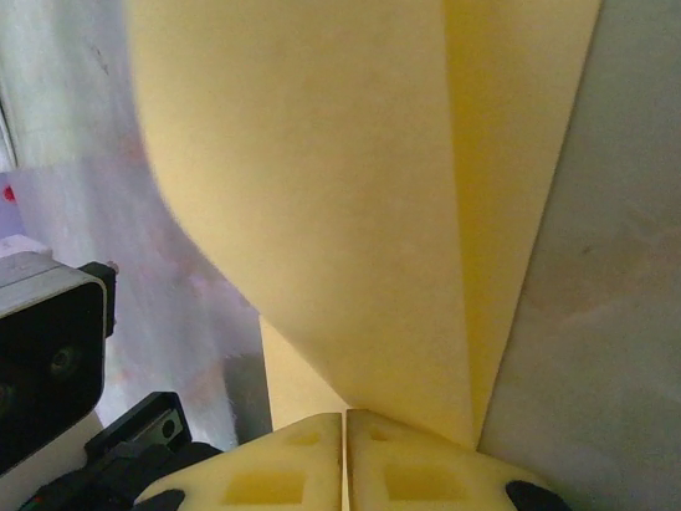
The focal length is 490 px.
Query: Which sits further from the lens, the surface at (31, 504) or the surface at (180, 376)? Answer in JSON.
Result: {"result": "surface at (180, 376)"}
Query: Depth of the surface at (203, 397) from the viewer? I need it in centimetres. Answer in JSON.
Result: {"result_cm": 19.0}
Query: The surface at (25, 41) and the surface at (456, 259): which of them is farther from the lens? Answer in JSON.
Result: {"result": "surface at (25, 41)"}
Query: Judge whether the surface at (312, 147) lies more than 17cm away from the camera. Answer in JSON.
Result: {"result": false}
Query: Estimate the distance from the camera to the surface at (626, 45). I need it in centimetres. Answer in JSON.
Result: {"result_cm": 4.5}
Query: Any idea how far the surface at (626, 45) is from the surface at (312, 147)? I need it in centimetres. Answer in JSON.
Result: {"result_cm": 4.7}
